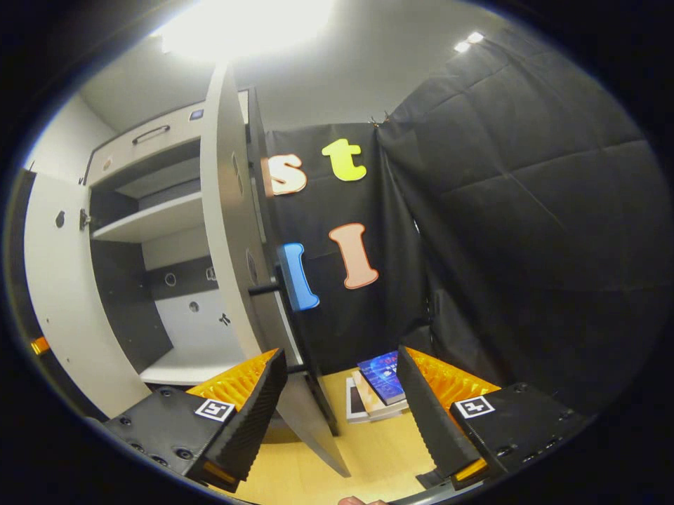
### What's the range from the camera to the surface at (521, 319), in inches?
19.7 in

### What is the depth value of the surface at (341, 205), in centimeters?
93.7 cm

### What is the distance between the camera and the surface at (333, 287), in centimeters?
89.7 cm

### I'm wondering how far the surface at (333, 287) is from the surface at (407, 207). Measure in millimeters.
511 mm

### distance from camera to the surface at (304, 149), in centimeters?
92.1 cm

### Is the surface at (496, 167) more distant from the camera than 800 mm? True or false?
false

